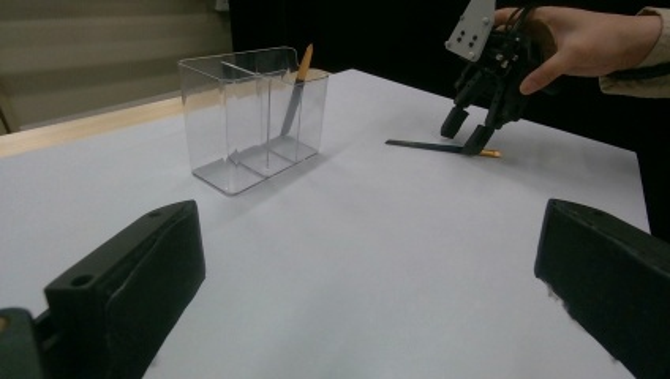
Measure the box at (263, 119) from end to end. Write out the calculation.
True span ≈ 13.1 cm
Opposite edges: (185, 129), (323, 112)
Span in the image = √((323 − 185)² + (129 − 112)²) = 139 px
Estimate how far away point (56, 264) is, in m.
0.214
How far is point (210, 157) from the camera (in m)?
0.286
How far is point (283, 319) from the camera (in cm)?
20.1
